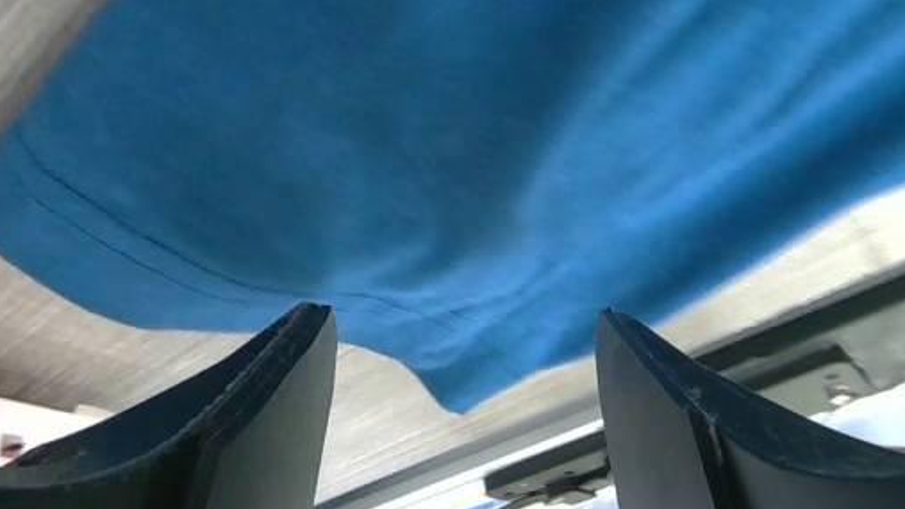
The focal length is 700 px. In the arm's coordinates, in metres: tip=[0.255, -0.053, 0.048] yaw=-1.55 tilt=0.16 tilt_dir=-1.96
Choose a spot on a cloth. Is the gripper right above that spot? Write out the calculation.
Cloth: pixel (464, 74)
Spot straight below the gripper: (452, 242)
Gap right in the picture ≈ 0.005 m
Gap up in the picture ≈ 0.041 m
Picture right, in the arm's axes = (cos(yaw), sin(yaw)) = (cos(-1.55), sin(-1.55)) = (0.021, -1.000)
Picture up, in the arm's axes = (-sin(yaw), cos(yaw)) = (1.000, 0.021)
Move = gap right * picture right + gap up * picture up = 0.005 * (0.021, -1.000) + 0.041 * (1.000, 0.021) = (0.041, -0.004) m
New position = tip + move = (0.255, -0.053) + (0.041, -0.004) = (0.296, -0.057) m
Distance to move = sqrt(0.041^2 + (-0.004)^2) = 0.041 m
Lined up (within 0.02 m)? 0.041 >= 0.02, so no
